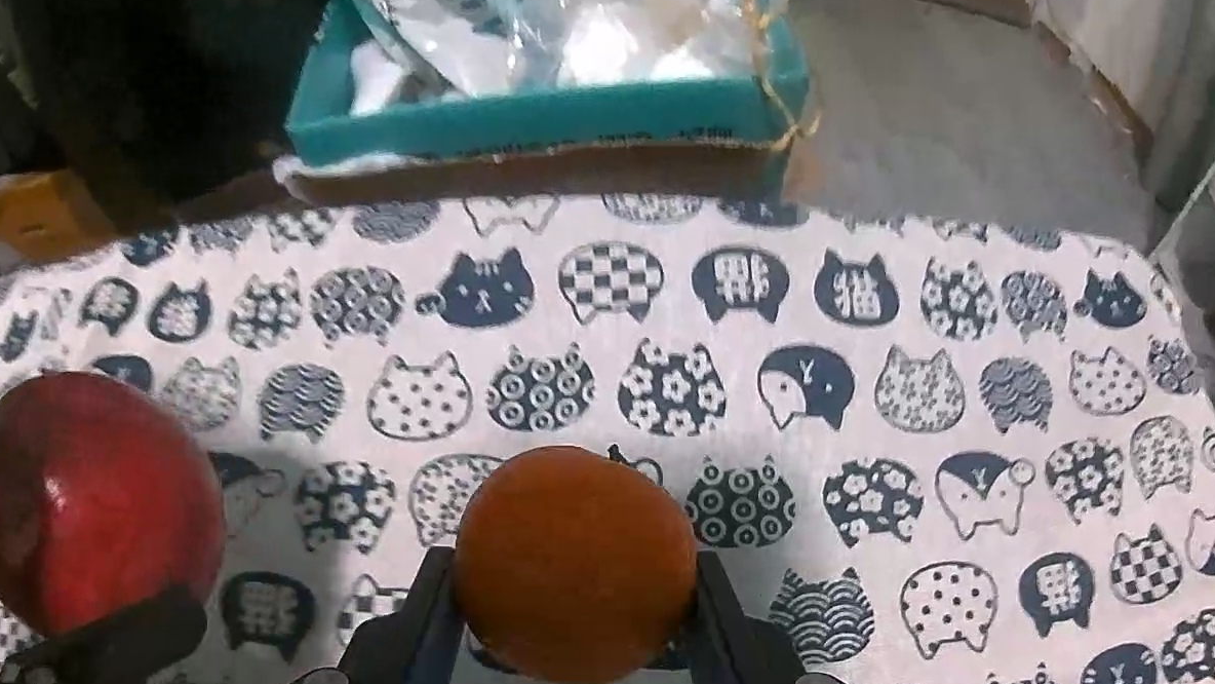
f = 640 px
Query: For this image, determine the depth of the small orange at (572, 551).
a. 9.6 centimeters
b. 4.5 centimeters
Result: a.
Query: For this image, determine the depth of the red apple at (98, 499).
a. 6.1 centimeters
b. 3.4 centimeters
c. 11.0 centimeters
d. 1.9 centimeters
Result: c.
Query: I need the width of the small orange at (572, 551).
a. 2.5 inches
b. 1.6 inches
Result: b.
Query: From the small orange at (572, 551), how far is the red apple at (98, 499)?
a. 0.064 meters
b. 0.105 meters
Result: b.
